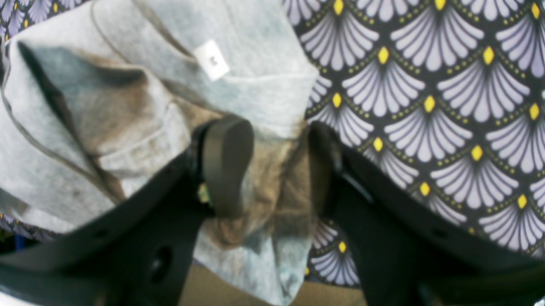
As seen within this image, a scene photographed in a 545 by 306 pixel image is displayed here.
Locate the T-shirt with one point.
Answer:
(140, 111)

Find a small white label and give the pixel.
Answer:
[211, 60]

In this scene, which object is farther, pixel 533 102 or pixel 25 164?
pixel 25 164

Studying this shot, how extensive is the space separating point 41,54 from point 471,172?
19.3 centimetres

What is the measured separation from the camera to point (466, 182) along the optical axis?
0.105 meters

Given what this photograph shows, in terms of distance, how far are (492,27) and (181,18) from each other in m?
0.124

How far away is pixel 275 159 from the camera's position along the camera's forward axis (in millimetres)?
102

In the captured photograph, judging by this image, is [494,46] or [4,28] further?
[4,28]

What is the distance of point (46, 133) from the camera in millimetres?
103

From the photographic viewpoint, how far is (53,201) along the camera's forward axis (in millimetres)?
123

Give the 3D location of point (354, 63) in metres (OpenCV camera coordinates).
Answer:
(0.036, -0.040, 0.104)

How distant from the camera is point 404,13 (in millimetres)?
95

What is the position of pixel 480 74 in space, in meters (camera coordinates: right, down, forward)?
(0.084, -0.032, 0.093)

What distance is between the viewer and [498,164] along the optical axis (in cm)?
9.9

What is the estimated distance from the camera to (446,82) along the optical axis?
9.7cm

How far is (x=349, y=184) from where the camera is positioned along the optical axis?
0.249 ft

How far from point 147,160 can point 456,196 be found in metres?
0.142

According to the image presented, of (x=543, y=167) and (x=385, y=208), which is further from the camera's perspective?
(x=543, y=167)

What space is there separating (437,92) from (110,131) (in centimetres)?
14.5
